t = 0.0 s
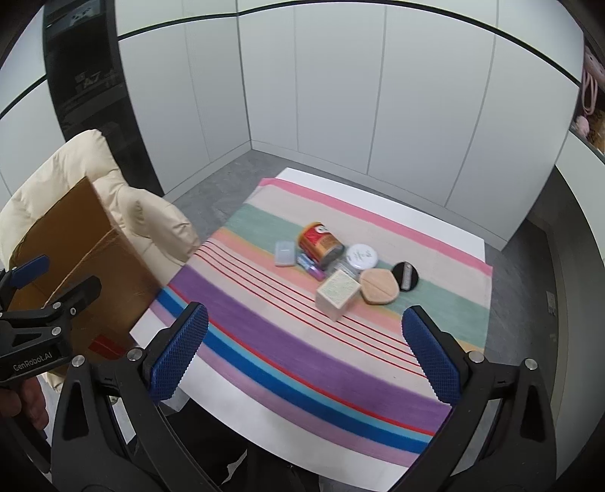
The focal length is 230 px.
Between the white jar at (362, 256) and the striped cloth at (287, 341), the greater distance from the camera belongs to the white jar.
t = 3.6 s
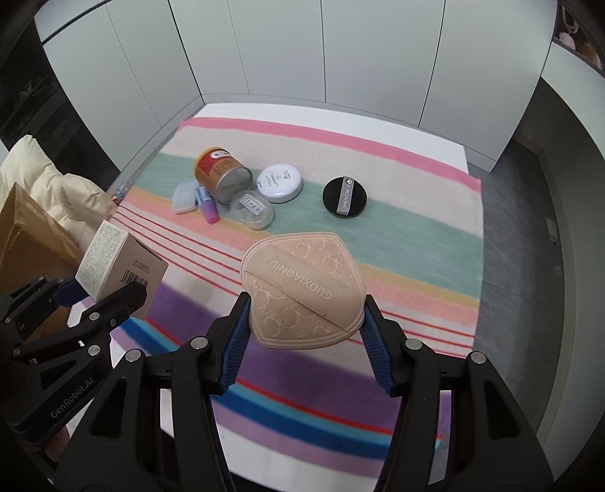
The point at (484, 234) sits 72.5 centimeters from the camera.
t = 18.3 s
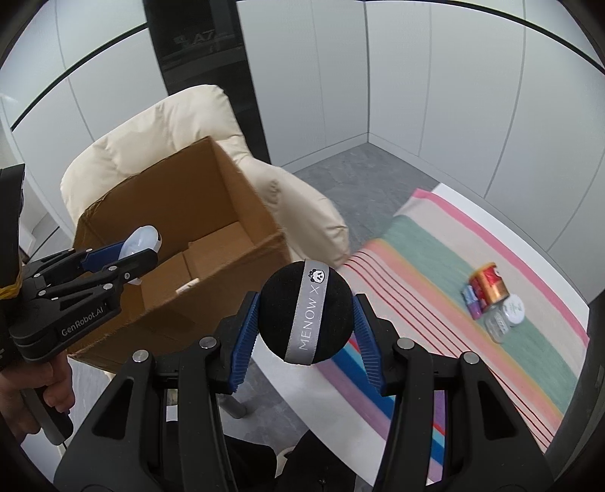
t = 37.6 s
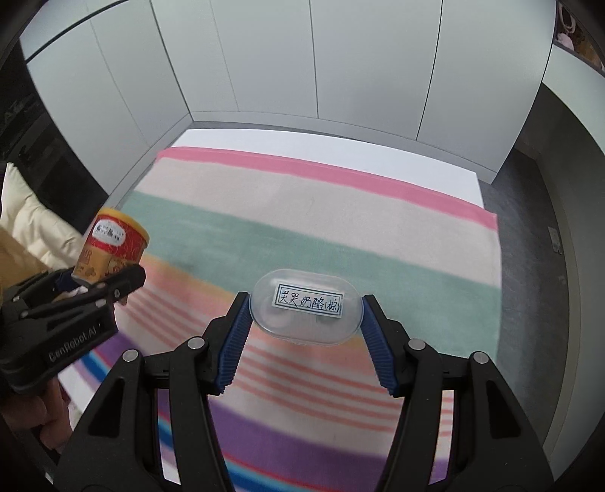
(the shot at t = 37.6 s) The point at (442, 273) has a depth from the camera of 21.4 centimeters.
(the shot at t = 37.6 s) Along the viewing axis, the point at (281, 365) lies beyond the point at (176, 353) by 12.0 centimeters.
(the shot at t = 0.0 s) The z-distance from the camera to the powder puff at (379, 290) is 34.8 centimeters.
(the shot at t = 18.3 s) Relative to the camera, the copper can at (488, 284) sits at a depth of 26.1 centimeters.
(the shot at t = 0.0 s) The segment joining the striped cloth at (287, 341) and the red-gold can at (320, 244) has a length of 15.7 centimeters.
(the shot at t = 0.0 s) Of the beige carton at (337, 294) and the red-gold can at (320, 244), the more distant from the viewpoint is the red-gold can.
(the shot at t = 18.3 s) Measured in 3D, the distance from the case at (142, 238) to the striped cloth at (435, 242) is 43.7 centimeters.
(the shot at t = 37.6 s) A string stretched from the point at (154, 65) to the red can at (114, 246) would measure 138.8 centimeters.
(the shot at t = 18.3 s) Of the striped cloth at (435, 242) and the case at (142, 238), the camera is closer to the case.
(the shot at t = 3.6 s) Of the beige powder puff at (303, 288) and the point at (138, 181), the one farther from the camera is the point at (138, 181).
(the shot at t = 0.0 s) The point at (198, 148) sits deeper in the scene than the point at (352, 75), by 35.8 centimeters.
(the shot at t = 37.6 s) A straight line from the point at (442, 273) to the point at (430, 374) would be 19.2 centimeters long.
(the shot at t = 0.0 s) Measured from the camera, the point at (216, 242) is 43.5 centimeters away.
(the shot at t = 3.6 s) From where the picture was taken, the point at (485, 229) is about 73.5 centimeters away.
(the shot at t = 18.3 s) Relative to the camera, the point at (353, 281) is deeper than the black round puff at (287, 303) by 24.0 centimeters.
